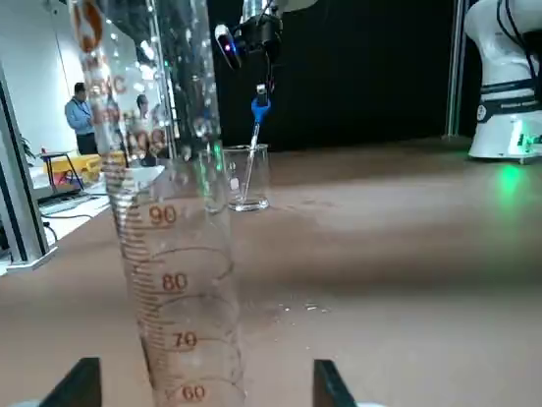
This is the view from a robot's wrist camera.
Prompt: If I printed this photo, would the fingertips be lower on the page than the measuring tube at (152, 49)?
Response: yes

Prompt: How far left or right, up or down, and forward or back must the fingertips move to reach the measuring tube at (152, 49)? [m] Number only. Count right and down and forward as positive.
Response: (-0.011, -0.107, -0.045)

